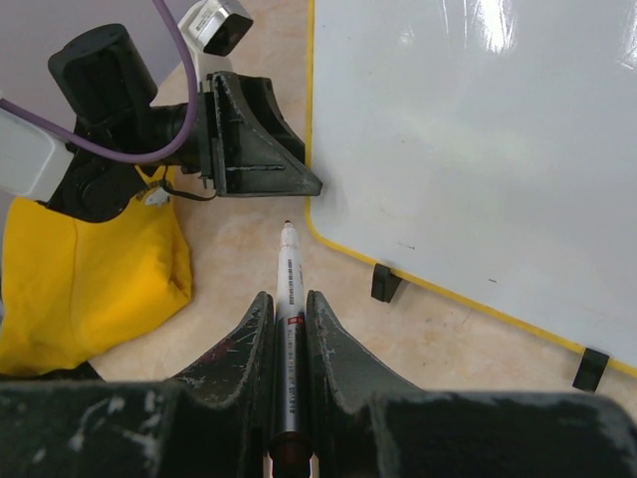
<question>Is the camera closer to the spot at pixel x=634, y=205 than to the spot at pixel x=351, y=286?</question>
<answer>Yes</answer>
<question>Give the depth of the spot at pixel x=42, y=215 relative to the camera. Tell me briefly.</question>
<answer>Its depth is about 54.6 cm.</answer>
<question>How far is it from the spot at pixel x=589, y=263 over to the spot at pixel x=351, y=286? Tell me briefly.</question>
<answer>approx 19.4 cm</answer>
